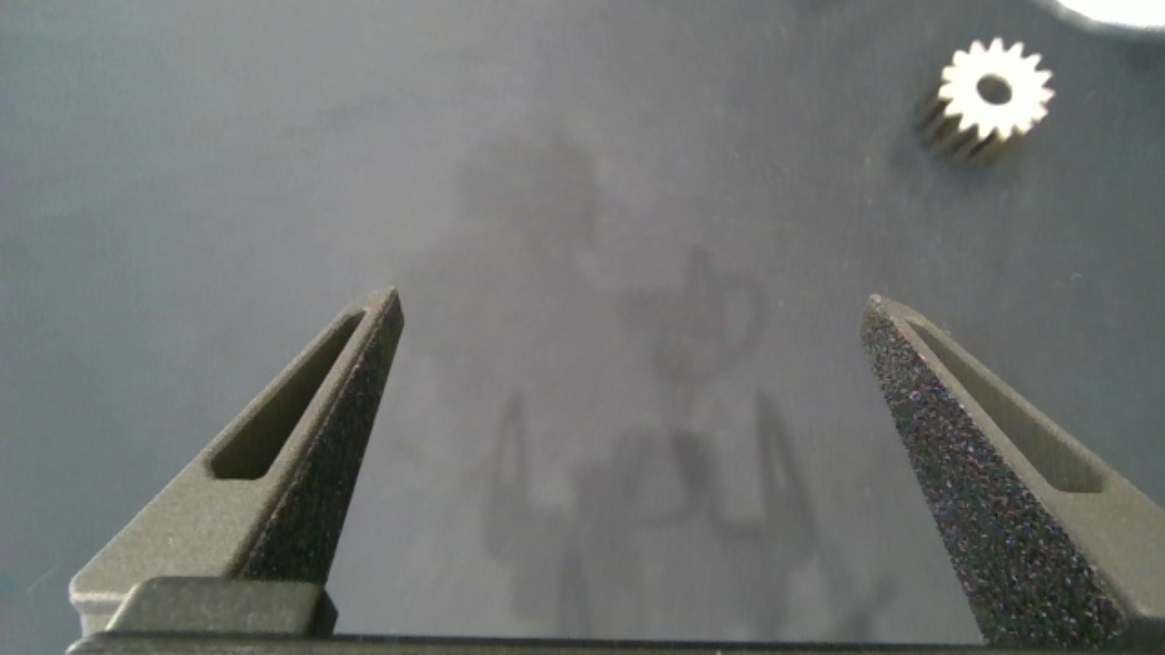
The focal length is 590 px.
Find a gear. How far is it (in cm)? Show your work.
Pixel: (985, 108)
Opposite edges: (943, 73), (1028, 130)
Apparent size = sqrt((1028 - 943)^2 + (130 - 73)^2) = 102 px
Physical size ≈ 3.9 cm
Distance from the camera = focal length * physical size / apparent size = 590 * 3.9 / 102 = 22.6 cm
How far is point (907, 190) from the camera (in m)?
0.256
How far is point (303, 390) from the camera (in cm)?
9.4
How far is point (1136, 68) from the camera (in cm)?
25.6
